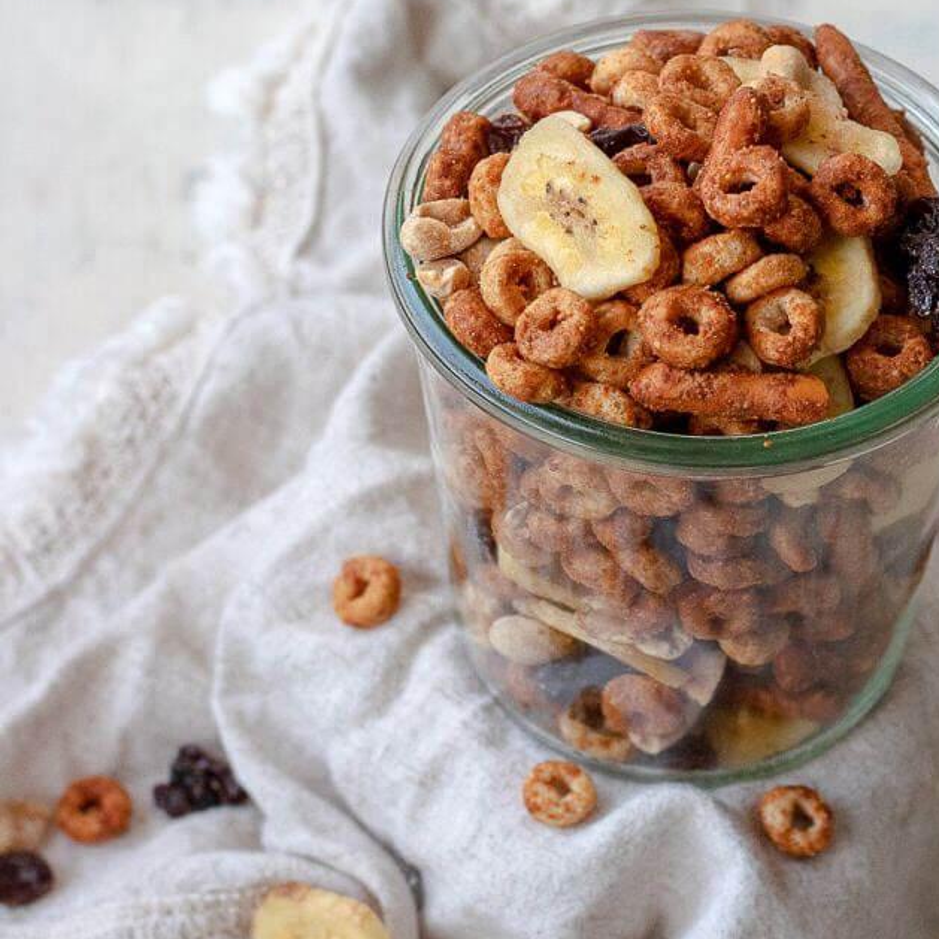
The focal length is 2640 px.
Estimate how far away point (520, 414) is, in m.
0.39
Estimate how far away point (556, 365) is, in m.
0.38
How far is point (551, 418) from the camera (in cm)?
38.6
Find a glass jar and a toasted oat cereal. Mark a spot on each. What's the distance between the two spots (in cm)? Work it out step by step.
Glass jar: pixel (694, 520), depth ≈ 39.5 cm
Toasted oat cereal: pixel (94, 809), depth ≈ 48.6 cm
Difference across the image ≈ 12.1 cm
Depth difference = 48.6 - 39.5 = 9.1 cm
Distance = sqrt(difference across the image^2 + depth difference^2) = sqrt(12.1^2 + 9.1^2) = 15.1 cm
